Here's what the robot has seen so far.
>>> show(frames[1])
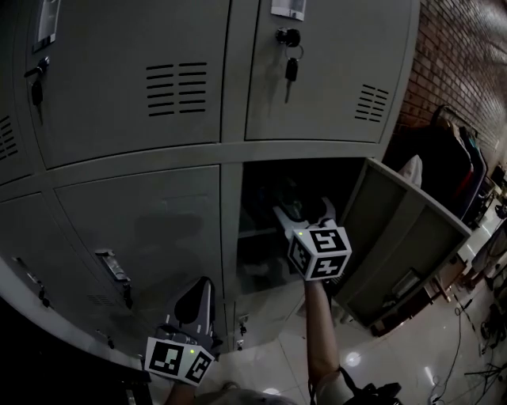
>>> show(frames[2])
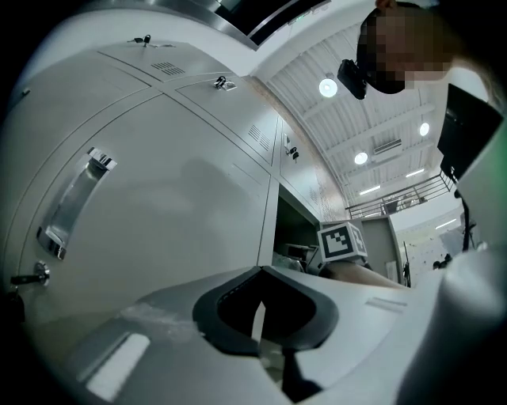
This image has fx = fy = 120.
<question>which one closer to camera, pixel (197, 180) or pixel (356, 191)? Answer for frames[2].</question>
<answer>pixel (197, 180)</answer>
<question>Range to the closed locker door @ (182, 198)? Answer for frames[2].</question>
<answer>12 cm</answer>
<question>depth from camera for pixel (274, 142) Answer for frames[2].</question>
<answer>33 cm</answer>
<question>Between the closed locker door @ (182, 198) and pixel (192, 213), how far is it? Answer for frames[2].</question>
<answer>2 cm</answer>
